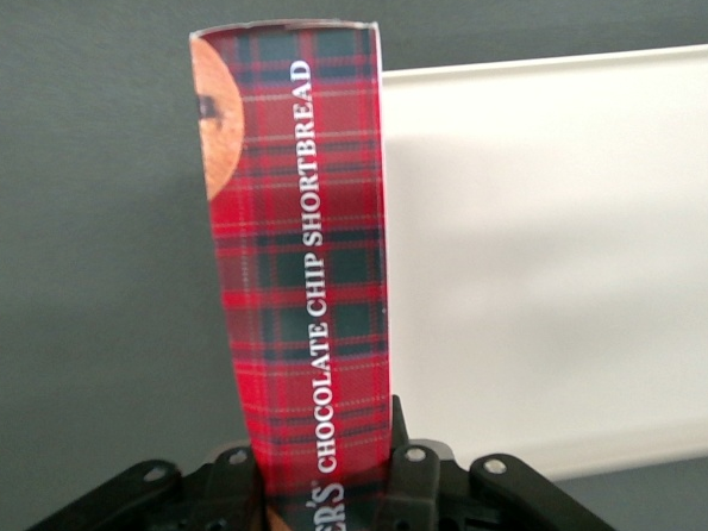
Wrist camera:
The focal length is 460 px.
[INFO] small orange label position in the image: small orange label not visible
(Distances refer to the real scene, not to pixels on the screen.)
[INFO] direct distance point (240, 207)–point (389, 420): 6.3 cm
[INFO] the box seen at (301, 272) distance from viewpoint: 10.5 cm
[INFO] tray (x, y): (565, 260)
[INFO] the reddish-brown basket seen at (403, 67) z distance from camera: no reddish-brown basket visible
